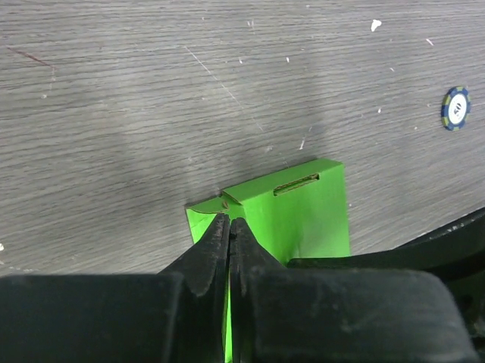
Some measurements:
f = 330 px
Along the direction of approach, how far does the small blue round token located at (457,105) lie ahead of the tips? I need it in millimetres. 163 mm more.
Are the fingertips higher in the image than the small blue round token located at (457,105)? No.
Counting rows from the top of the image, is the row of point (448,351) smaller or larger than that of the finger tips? The row number is larger for point (448,351).
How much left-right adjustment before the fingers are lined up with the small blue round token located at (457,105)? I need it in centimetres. Close to 20.7 cm right.
